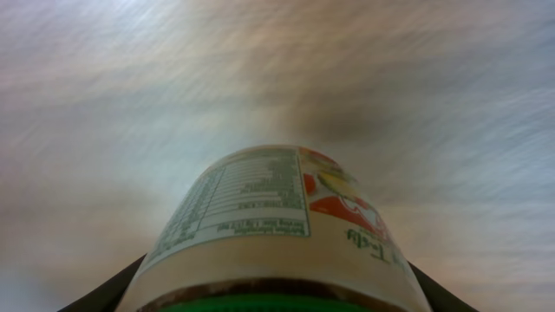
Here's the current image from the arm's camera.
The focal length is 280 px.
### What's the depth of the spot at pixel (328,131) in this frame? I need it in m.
around 0.129 meters

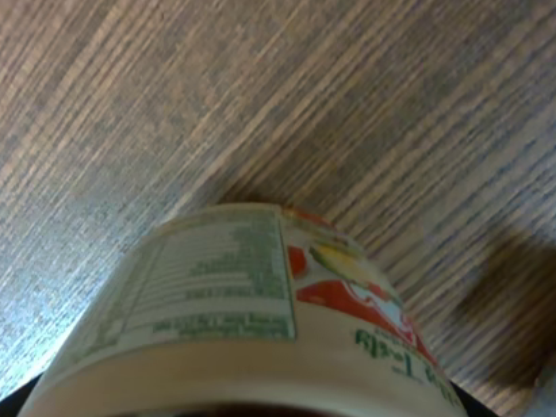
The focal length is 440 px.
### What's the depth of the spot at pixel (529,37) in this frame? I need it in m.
around 0.097 meters

